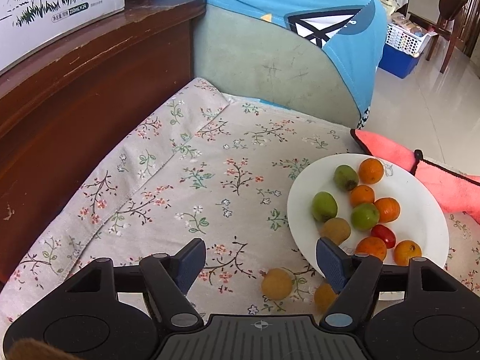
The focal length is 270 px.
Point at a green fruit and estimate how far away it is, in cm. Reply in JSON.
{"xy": [324, 205], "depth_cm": 27.0}
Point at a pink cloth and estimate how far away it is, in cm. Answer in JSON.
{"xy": [457, 192], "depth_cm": 30.1}
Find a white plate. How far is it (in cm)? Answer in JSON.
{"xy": [422, 223], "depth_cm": 28.3}
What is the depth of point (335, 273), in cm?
10.6
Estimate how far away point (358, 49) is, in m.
0.343
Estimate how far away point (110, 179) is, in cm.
25.9
